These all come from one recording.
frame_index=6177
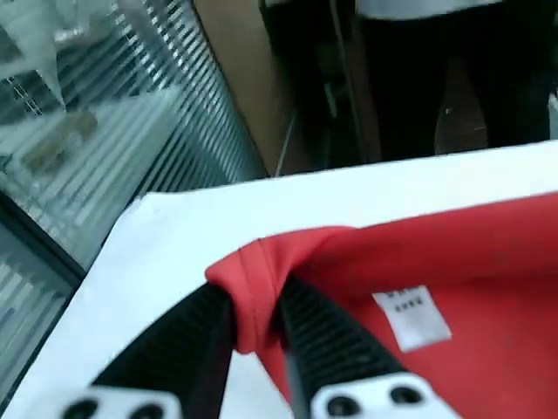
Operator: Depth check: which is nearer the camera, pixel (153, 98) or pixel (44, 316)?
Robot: Pixel (44, 316) is nearer the lens.
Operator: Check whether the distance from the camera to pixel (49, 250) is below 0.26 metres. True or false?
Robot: false
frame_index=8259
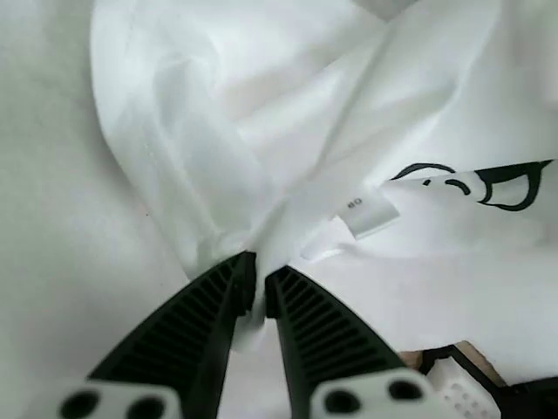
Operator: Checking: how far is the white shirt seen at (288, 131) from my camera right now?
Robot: That's 0.158 metres.
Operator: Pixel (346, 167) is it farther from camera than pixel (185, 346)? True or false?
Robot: true
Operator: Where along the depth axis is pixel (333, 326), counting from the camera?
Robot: Somewhere near 0.098 metres.
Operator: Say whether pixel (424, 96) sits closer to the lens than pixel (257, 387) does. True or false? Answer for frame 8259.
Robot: true
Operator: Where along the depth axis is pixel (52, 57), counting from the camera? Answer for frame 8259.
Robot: I'd estimate 0.152 metres.
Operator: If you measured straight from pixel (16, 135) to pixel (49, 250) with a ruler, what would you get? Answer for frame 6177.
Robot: It's about 0.182 metres.
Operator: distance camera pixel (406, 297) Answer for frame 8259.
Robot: That's 0.210 metres.
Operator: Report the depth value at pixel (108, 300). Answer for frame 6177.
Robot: Its depth is about 0.574 metres.
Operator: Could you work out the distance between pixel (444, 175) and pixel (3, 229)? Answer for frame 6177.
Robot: Approximately 0.616 metres.
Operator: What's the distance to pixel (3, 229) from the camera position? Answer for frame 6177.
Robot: About 0.553 metres from the camera.
